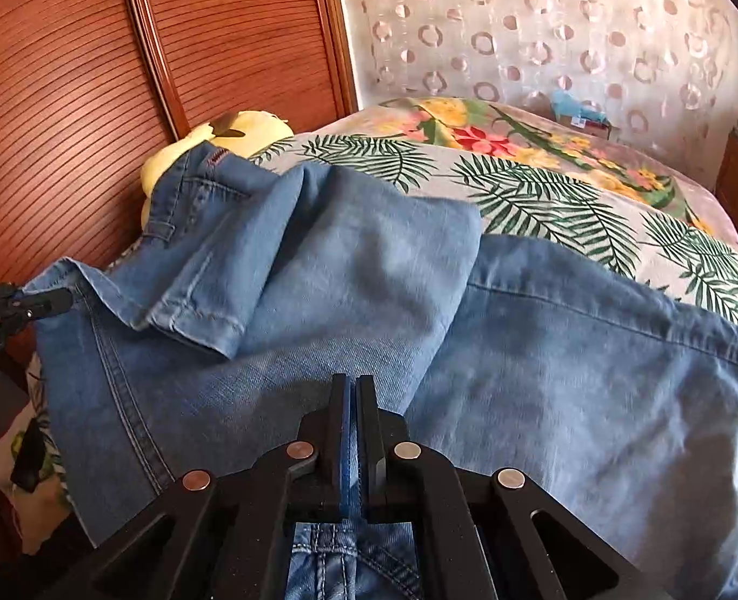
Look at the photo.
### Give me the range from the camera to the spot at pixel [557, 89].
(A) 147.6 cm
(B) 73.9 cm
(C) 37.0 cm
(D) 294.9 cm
(A)

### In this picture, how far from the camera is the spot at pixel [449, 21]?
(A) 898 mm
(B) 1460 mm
(B)

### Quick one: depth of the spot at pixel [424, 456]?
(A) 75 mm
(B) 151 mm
(A)

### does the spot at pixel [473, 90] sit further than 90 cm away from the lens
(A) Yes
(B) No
(A)

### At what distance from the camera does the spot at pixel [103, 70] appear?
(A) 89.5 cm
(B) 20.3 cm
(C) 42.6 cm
(C)

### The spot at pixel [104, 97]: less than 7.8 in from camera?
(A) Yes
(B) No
(B)

